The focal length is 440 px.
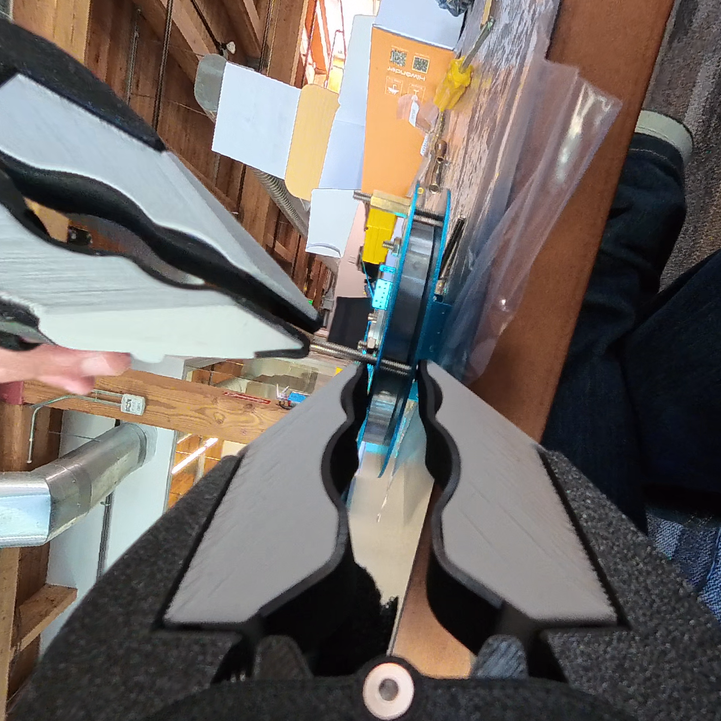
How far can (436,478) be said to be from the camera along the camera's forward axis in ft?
0.340

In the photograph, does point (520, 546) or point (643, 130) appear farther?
point (643, 130)

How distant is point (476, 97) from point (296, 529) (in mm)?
250

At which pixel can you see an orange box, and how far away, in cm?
(399, 110), 55.8 cm

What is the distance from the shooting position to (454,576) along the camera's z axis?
0.213 ft

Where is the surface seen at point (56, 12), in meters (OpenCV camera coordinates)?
(-1.610, -1.841, 2.755)

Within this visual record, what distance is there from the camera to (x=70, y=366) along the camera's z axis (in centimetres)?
18.0

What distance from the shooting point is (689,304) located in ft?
0.820

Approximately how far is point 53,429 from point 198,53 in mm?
4097

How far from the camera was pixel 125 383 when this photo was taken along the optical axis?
9.469 feet

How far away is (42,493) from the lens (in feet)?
9.073

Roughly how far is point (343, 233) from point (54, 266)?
0.826m

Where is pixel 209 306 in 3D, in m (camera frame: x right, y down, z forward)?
(-0.038, -0.013, 0.121)

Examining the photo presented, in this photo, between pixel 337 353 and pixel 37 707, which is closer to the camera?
pixel 37 707

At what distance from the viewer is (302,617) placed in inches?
2.57

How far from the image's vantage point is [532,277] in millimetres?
135

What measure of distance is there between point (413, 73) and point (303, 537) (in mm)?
547

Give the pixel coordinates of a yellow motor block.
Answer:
(378,234)
